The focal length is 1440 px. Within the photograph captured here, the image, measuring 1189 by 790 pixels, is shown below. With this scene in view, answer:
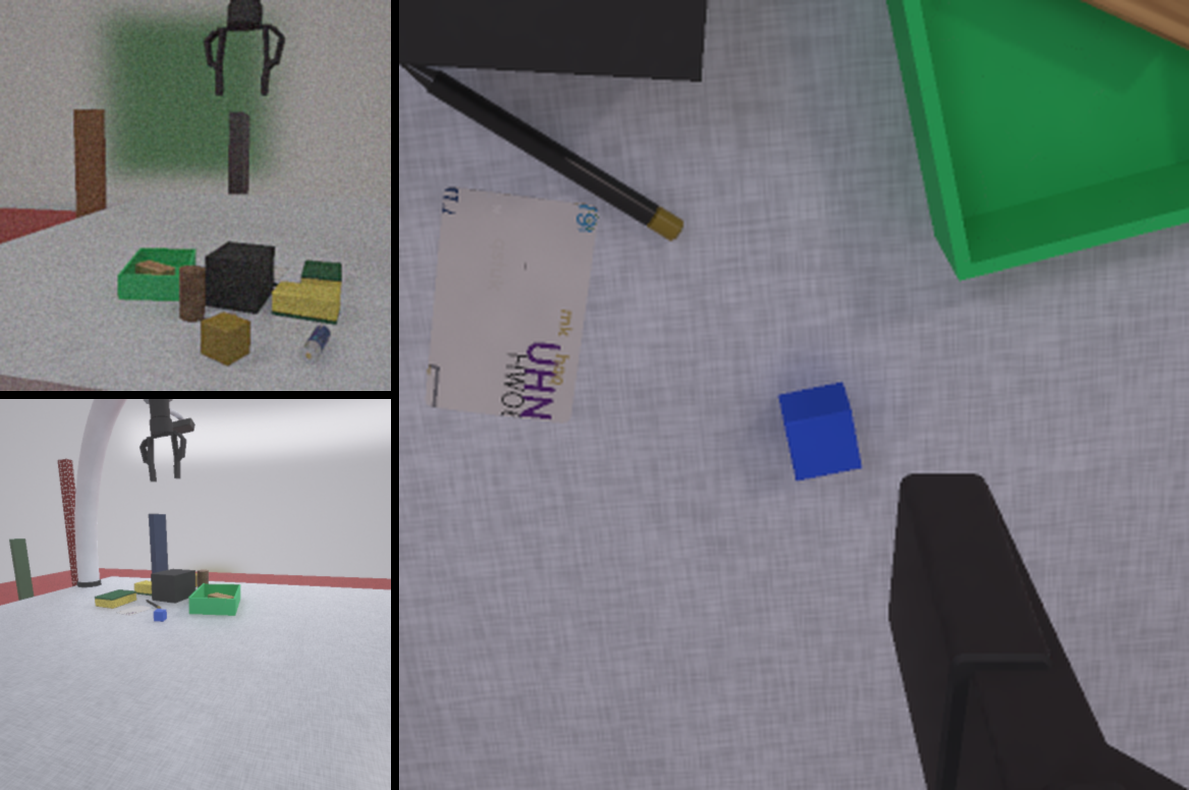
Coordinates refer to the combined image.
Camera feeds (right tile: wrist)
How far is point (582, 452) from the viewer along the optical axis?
0.539m

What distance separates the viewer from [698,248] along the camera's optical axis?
19.99 inches

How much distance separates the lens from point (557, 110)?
480 mm

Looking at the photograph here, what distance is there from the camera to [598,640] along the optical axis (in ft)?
1.897

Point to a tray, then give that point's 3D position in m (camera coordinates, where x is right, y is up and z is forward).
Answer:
[1068, 73], at (0.091, 0.107, 0.490)

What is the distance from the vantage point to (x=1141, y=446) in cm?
56.2

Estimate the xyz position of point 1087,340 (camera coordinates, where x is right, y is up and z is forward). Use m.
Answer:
(0.106, 0.020, 0.539)

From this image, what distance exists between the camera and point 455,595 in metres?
0.562

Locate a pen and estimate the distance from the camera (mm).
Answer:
[548, 152], 477 mm

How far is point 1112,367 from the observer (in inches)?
21.48

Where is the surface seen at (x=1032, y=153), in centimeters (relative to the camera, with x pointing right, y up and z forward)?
(8.1, 8.3, 50.2)

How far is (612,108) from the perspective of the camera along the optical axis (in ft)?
1.580
